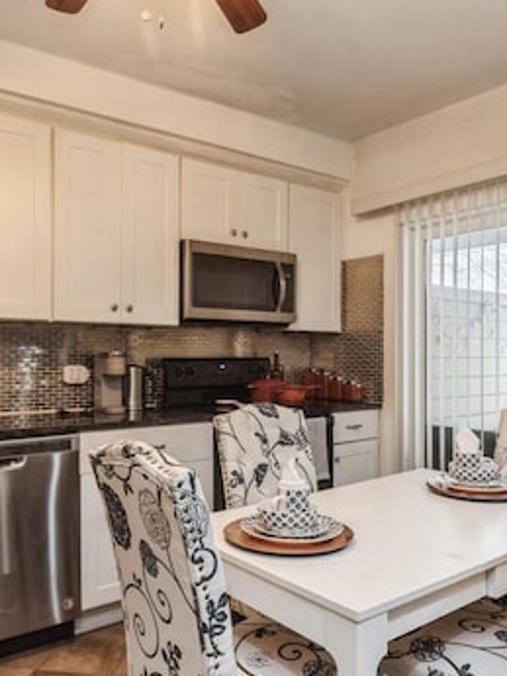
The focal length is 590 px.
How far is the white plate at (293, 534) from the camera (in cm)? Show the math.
Opposite edges: (241, 527), (345, 527)
Physical size ≈ 25.9 cm
Apparent size = 345 - 241 = 104 px
Distance from the camera = focal length × physical size / apparent size = 590 × 25.9 / 104 = 146.9 cm
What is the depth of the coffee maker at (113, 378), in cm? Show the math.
Opposite edges: (111, 351), (110, 414)
Physical size ≈ 33.0 cm
Apparent size = √((111 - 110)² + (414 - 351)²) = 63 px
Distance from the camera = focal length × physical size / apparent size = 590 × 33.0 / 63 = 309.0 cm
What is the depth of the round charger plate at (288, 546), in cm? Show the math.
Opposite edges: (223, 535), (352, 542)
Physical size ≈ 30.9 cm
Apparent size = √((352 - 223)² + (542 - 535)²) = 129 px
Distance from the camera = focal length × physical size / apparent size = 590 × 30.9 / 129 = 141.3 cm
